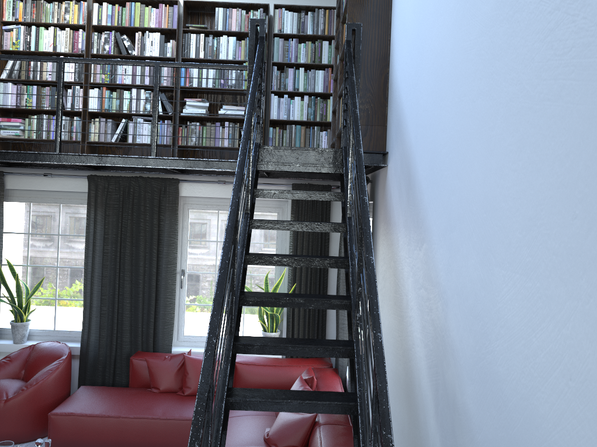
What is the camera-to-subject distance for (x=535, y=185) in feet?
4.14

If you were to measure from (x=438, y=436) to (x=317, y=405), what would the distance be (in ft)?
1.57

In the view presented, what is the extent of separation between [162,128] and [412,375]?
3.64 meters

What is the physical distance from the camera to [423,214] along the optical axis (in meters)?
2.36

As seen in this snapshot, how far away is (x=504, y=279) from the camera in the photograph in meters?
1.43

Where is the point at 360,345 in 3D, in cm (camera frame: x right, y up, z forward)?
(26, -51, 219)

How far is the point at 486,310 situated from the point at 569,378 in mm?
469

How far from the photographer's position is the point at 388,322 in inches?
122

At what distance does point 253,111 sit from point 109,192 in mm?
3023

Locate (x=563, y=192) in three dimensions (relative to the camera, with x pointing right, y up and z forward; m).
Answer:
(0.58, 0.07, 1.13)

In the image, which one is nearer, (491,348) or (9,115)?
(491,348)

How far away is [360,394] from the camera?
210 cm

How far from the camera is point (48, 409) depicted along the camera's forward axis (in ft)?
15.3

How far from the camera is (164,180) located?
529 centimetres

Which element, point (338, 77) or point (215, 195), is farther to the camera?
point (215, 195)

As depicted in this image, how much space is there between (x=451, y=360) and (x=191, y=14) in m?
4.67

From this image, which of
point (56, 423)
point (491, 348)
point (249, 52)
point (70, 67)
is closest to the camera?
point (491, 348)

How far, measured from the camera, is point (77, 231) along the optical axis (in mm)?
5543

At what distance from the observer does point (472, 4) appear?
1.76 metres

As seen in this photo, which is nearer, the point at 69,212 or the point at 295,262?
the point at 295,262

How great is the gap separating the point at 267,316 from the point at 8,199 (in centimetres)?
302

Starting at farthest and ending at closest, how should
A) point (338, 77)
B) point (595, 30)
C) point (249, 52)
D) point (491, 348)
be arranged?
point (338, 77)
point (249, 52)
point (491, 348)
point (595, 30)

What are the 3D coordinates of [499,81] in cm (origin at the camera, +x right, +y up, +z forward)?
(59, 42, 150)
